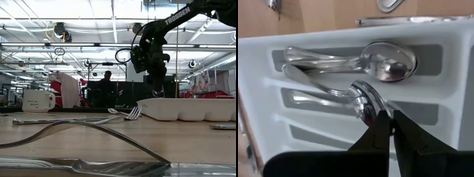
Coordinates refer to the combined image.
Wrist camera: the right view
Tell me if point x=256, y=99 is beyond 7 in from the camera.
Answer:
yes
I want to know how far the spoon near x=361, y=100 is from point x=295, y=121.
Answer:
~6.3 in
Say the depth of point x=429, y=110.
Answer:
I'd estimate 6.8 in.
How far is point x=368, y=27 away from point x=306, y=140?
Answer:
8.0 in
